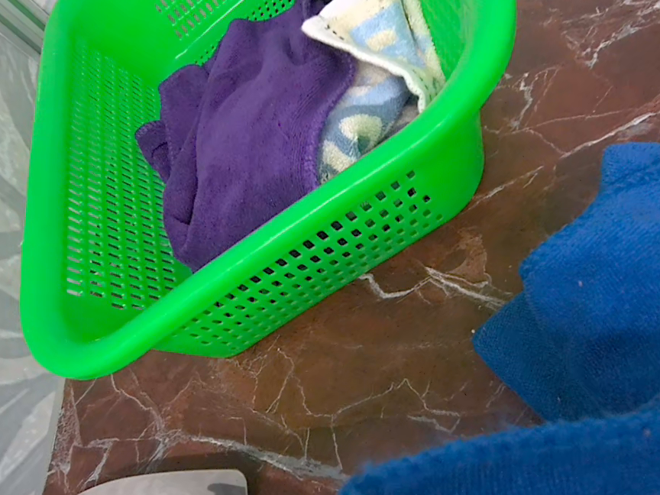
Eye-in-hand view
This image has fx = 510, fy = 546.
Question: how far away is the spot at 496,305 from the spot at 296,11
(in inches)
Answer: Around 8.1 in

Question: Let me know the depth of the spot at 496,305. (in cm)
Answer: Around 23.9 cm

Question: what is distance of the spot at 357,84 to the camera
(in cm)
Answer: Around 27.7 cm

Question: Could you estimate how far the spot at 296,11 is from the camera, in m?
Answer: Around 0.324 m

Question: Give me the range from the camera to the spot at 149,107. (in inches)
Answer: Around 17.7 in

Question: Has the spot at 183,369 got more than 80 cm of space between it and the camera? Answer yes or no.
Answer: No

